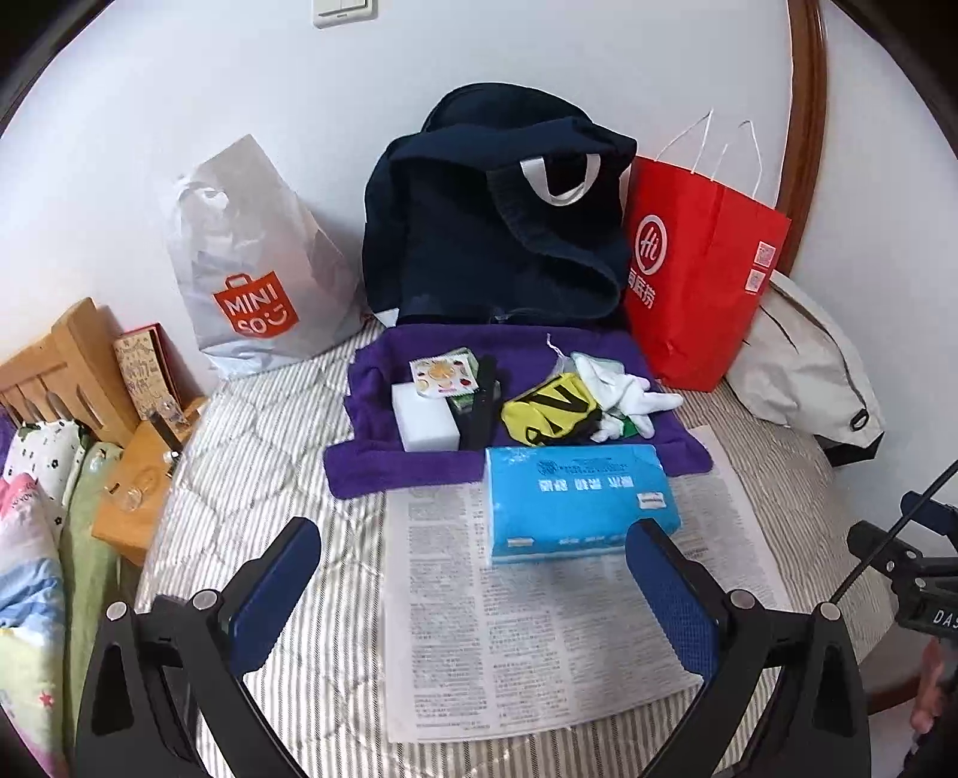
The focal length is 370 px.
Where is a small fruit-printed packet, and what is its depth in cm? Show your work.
Pixel: (440, 374)
Endpoints: (412, 381), (478, 369)
Size in the image = sqrt((478 - 412)^2 + (381 - 369)^2) = 67 px
True size ≈ 7.6 cm
Depth = focal length * true size / size in the image = 370 * 7.6 / 67 = 42.0 cm
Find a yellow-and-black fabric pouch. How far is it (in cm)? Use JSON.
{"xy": [551, 413], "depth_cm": 37.9}
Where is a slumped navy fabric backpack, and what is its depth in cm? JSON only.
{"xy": [497, 240], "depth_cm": 47.4}
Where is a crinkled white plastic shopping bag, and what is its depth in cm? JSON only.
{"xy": [258, 270], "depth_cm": 32.6}
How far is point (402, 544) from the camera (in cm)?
30.0
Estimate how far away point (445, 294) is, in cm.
45.7
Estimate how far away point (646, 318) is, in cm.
45.0
